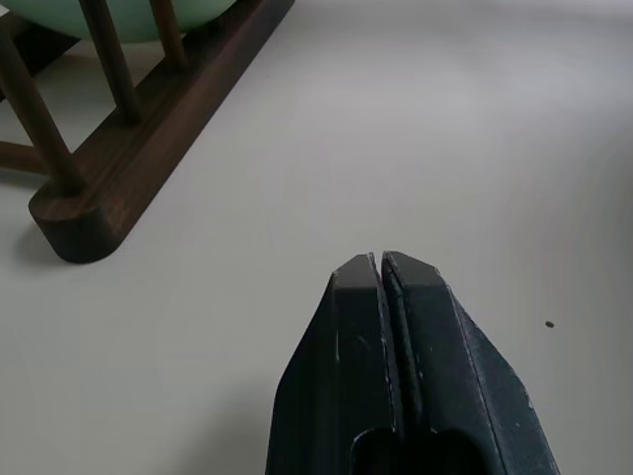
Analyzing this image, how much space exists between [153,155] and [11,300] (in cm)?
6.9

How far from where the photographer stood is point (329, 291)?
80mm

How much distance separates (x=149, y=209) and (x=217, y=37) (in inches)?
3.94

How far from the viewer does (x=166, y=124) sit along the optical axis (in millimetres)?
202

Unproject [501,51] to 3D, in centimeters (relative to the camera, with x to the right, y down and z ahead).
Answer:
(9.4, -9.5, 25.8)

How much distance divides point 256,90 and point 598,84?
0.161m

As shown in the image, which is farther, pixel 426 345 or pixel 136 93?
pixel 136 93

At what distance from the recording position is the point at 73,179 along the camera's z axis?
0.171 m

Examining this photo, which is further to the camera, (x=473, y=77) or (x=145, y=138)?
(x=473, y=77)

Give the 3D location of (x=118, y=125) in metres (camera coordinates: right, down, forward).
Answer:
(-0.076, -0.043, 0.199)

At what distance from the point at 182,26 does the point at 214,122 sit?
0.153 ft

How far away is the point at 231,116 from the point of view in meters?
0.232

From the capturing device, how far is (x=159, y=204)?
0.638 ft

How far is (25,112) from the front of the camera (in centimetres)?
15.6

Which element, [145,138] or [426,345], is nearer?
[426,345]

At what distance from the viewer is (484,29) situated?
27.5 centimetres

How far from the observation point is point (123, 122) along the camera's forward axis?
200 millimetres

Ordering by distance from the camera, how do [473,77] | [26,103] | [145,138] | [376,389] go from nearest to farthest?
[376,389] < [26,103] < [145,138] < [473,77]

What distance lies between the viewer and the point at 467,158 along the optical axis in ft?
0.659

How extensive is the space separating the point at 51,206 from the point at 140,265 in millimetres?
34

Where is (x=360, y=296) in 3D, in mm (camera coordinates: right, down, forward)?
(7, 9, 77)

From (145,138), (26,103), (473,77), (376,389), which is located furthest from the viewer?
(473,77)

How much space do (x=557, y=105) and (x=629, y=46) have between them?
0.254ft
